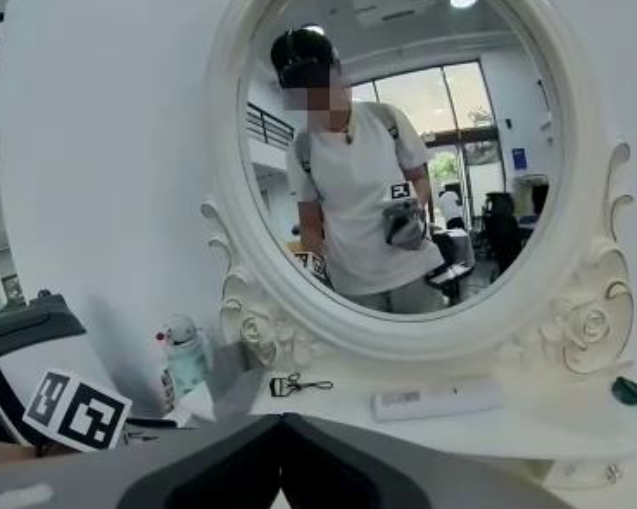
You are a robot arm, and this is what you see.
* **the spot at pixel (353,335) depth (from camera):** 368 mm
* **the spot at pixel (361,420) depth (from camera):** 308 mm
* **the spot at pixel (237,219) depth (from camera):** 398 mm
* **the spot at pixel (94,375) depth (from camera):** 479 mm
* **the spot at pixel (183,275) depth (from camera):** 482 mm
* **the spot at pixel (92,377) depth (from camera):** 470 mm
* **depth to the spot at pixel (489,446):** 229 mm
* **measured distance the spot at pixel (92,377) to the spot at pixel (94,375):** 10 mm
